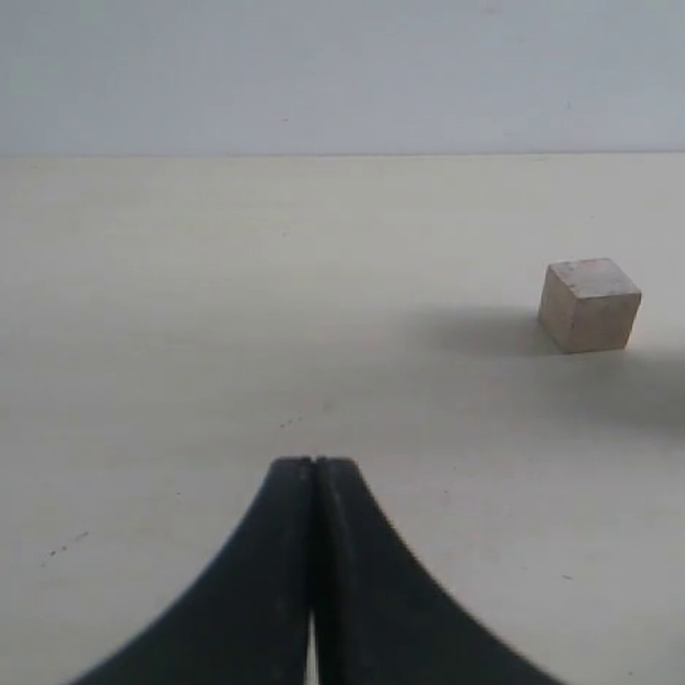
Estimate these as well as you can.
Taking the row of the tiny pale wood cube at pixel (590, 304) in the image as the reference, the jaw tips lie below it.
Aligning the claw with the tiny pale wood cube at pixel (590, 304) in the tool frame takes 15.5 cm right and 6.3 cm down.
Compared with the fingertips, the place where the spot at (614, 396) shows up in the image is higher.
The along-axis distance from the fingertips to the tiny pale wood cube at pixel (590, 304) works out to 28.5 cm.
